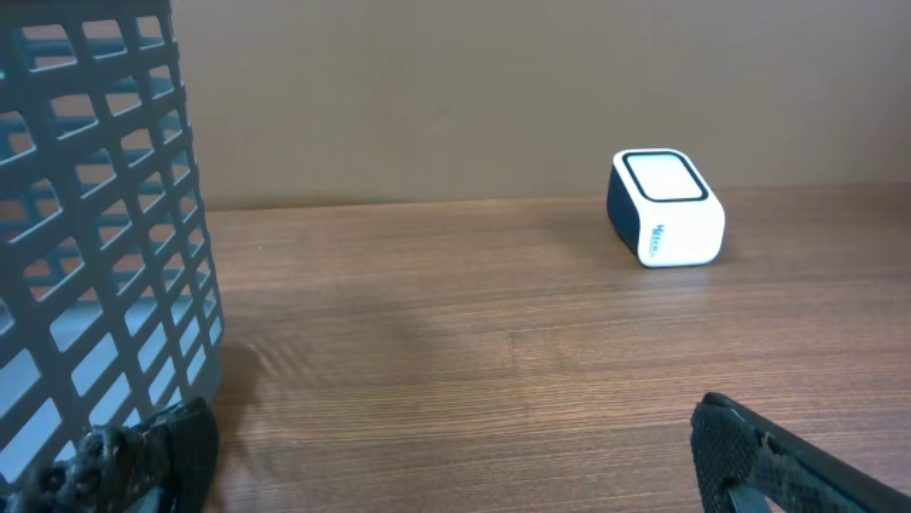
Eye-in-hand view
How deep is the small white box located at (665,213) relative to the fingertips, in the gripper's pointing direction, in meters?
Something like 0.352 meters.
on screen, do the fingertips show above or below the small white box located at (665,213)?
In the image, the fingertips are below the small white box located at (665,213).
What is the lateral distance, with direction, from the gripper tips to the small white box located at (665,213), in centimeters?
About 20.1 centimeters right.
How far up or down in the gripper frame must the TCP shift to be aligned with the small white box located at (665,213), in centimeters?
It's 8.6 centimeters down.
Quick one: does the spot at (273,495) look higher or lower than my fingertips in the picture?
In the picture, the spot at (273,495) appears lower than the fingertips.
